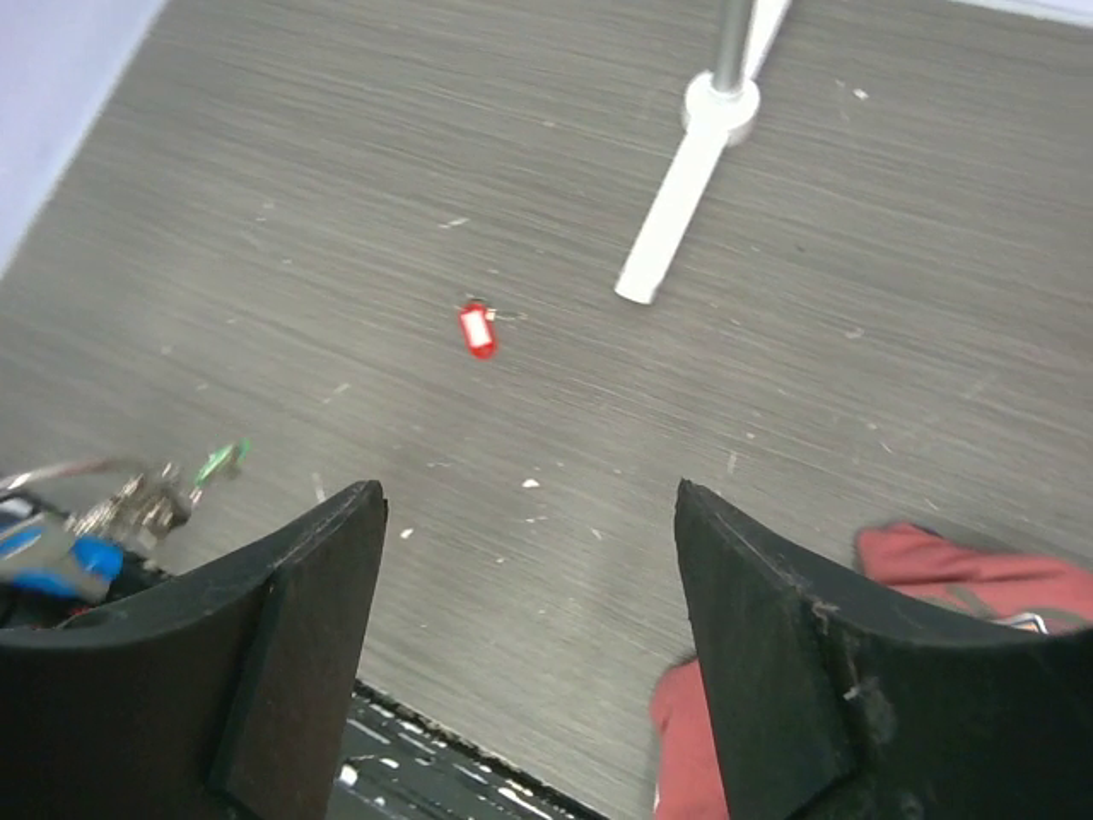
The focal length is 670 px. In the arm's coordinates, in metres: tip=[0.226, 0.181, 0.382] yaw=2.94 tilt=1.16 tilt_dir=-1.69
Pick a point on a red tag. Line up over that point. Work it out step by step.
Red tag: at (477, 328)
Going straight down, the gripper lands at: (622, 578)
Error right in the image ~ -0.113 m
Error up in the image ~ 0.203 m
Image right, in the arm's axes = (cos(yaw), sin(yaw)) = (cos(2.94), sin(2.94)) = (-0.980, 0.200)
Image up, in the arm's axes = (-sin(yaw), cos(yaw)) = (-0.200, -0.980)
Move = error right * image right + error up * image up = -0.113 * (-0.980, 0.200) + 0.203 * (-0.200, -0.980) = (0.070, -0.222) m
New position = tip + move = (0.226, 0.181) + (0.070, -0.222) = (0.296, -0.041) m
Distance to move = sqrt(0.070**2 + (-0.222)**2) = 0.233 m
Lined up already (within 0.02 m)? 0.233 >= 0.02, so no
